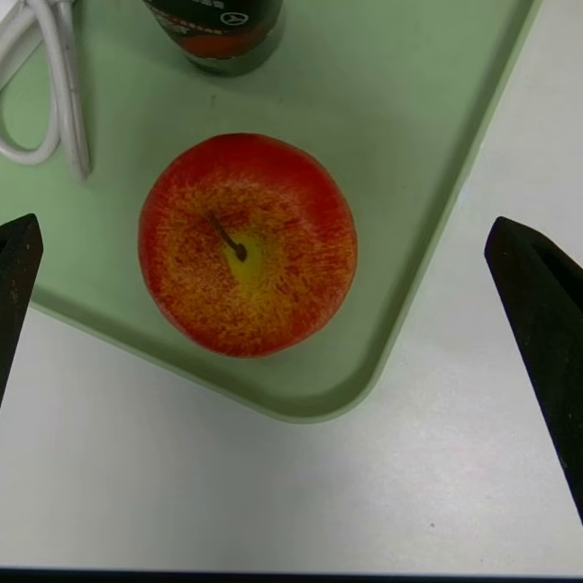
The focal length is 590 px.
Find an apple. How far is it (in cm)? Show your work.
Location: (248, 243)
Endpoints: (196, 145), (295, 342)
Size in the image = sqrt((295 - 196)^2 + (342 - 145)^2) = 220 px
Real size: about 7.3 cm
Distance = focal length * real size / size in the image = 590 * 7.3 / 220 = 19.6 cm
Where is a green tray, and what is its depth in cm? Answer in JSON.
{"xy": [372, 90], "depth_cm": 24.3}
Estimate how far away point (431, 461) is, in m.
0.24
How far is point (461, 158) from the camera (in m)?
0.24
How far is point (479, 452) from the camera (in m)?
0.24
